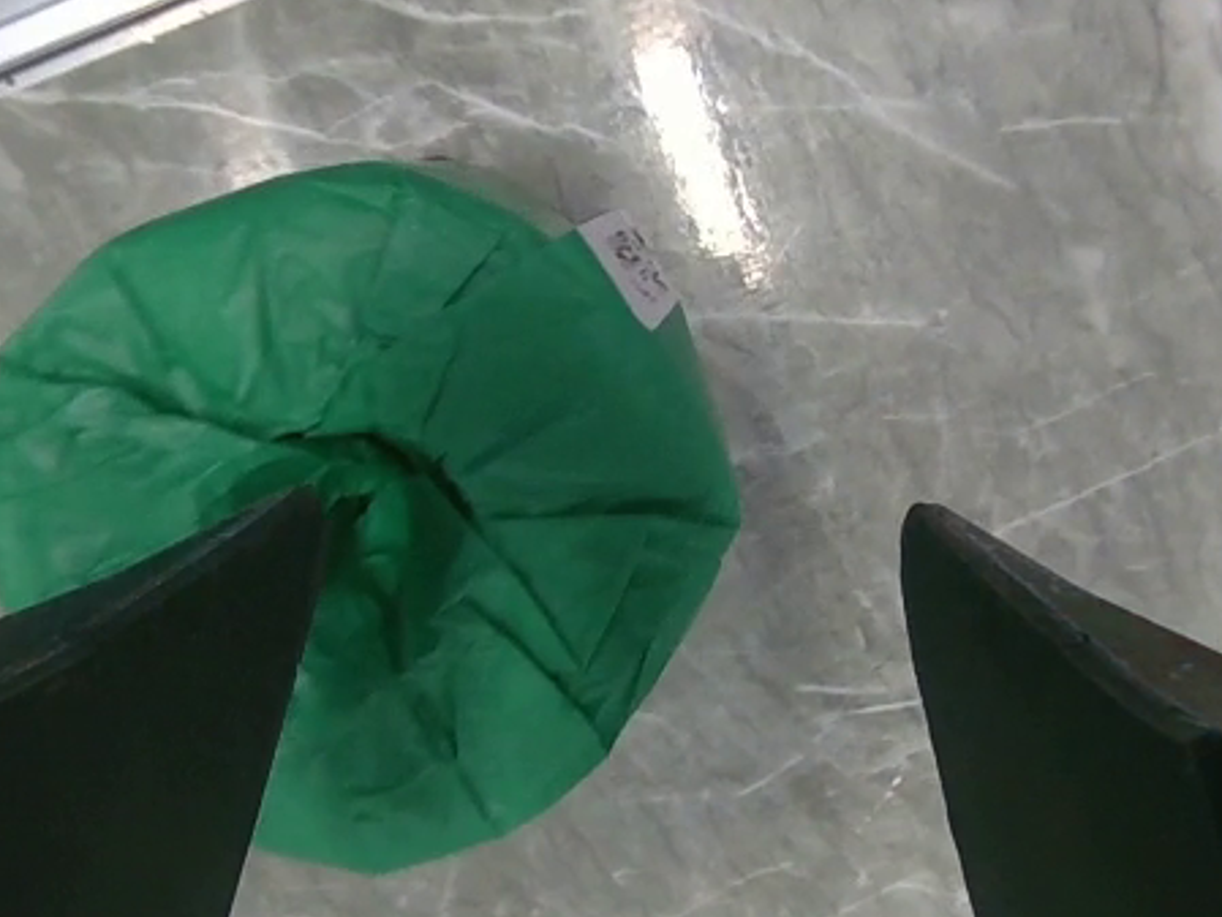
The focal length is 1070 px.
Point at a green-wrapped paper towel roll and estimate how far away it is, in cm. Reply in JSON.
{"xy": [360, 333], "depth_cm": 15.5}
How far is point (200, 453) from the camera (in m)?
0.15
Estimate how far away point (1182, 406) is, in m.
0.28
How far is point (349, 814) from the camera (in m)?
0.17
